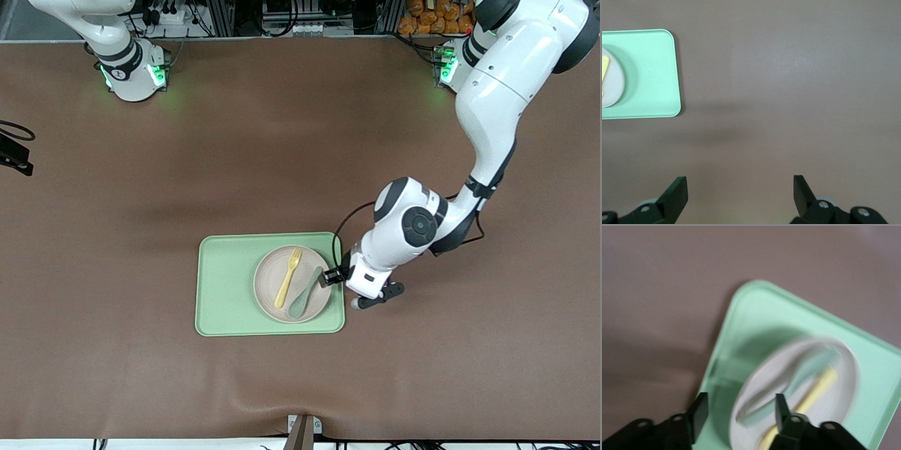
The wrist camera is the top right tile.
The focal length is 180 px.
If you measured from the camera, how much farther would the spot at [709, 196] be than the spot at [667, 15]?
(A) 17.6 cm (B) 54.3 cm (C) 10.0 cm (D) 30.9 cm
C
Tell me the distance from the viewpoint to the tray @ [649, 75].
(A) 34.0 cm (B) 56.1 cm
B
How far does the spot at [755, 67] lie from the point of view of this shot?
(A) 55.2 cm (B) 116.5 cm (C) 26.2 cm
A
